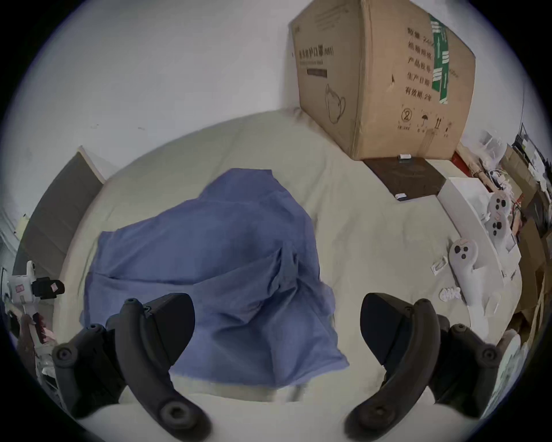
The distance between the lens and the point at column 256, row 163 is 16.4 inches.
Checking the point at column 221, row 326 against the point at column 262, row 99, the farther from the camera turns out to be the point at column 262, row 99.
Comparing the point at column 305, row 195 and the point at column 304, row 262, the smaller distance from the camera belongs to the point at column 304, row 262.
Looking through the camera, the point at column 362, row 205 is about 11.3 inches away.
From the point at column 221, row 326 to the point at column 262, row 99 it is 37.0 inches.
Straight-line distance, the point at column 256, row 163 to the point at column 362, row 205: 11.2 inches.
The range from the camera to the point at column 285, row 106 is 29.4 inches.
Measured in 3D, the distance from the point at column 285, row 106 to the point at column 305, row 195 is 28.2 inches.
